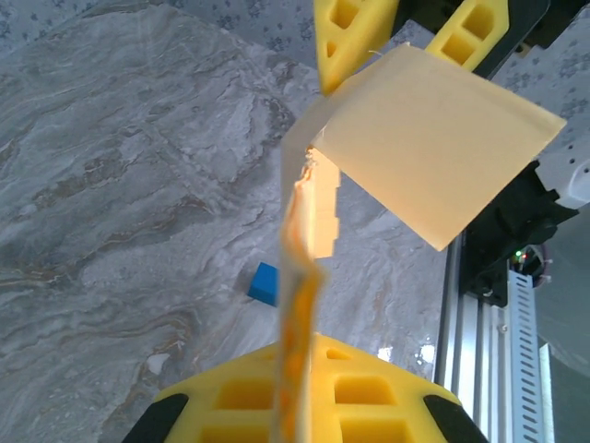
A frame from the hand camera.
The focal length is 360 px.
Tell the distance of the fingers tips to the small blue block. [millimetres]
313mm
